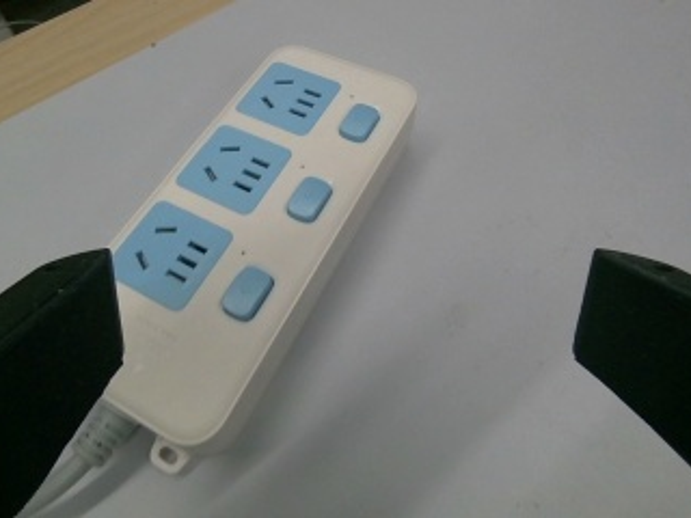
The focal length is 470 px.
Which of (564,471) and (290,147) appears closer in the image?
(564,471)

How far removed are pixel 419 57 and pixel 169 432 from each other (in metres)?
0.219

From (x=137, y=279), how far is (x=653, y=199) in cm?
21.6

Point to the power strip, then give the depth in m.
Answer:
(260, 232), 0.166 m

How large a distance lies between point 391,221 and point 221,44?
5.74 inches

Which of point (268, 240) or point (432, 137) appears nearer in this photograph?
point (268, 240)

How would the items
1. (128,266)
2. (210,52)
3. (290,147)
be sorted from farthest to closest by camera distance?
(210,52)
(290,147)
(128,266)

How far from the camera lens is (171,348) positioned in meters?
0.145

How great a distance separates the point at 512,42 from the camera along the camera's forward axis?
261 mm

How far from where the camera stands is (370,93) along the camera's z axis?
0.652 ft

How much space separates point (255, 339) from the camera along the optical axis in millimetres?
148

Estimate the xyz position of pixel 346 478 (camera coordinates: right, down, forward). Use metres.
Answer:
(0.000, 0.073, 0.156)

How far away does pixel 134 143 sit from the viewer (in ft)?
0.729

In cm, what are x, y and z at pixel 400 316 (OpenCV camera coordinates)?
(2.1, 2.2, 18.4)

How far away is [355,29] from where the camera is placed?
263 mm

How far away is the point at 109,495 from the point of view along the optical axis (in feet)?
0.493

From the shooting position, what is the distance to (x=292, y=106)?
0.639 ft

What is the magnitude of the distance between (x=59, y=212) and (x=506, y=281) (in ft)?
0.643
